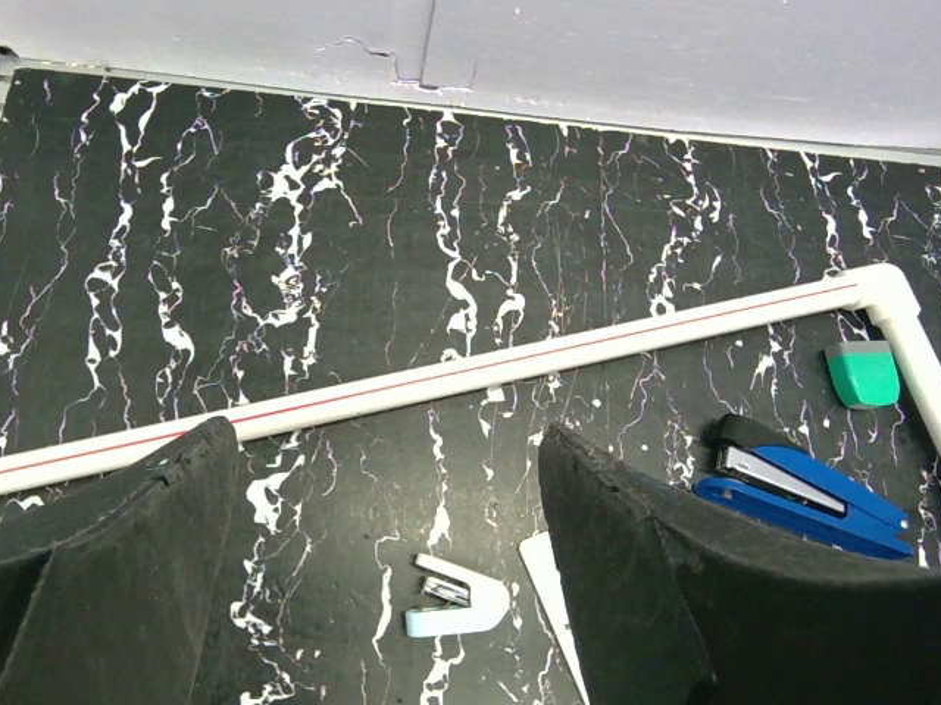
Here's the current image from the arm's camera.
For a two-finger grasp, how wide is the green eraser at (x=863, y=375)? A rough figure will do.

5 centimetres

Camera-to-green eraser at (x=863, y=375) range? A rough figure will do.

49 centimetres

